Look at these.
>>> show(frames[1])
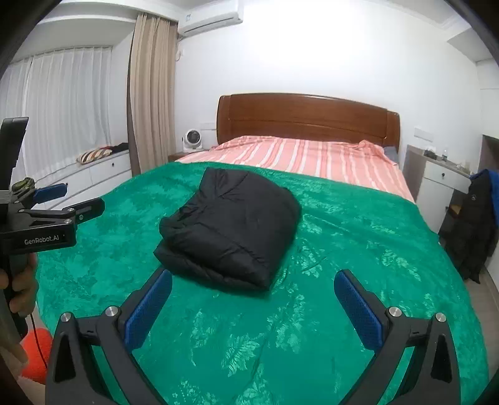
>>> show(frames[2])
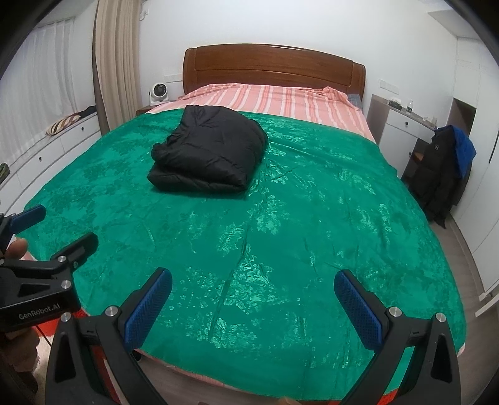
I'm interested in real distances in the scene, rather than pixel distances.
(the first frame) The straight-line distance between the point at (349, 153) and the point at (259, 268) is 1.49 m.
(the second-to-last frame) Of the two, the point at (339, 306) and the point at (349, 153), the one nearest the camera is the point at (339, 306).
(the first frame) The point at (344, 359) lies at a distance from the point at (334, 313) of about 0.10 m.
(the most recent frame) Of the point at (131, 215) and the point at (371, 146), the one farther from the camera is the point at (371, 146).
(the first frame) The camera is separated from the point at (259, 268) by 0.33 m.
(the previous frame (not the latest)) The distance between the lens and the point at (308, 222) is 0.59 m.
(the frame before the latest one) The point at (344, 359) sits 0.21 m from the camera.
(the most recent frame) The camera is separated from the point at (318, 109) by 1.33 m.
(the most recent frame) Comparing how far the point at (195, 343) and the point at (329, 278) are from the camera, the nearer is the point at (195, 343).
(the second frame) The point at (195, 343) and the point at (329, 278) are 0.24 m apart.
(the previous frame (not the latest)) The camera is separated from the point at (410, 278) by 0.34 m.
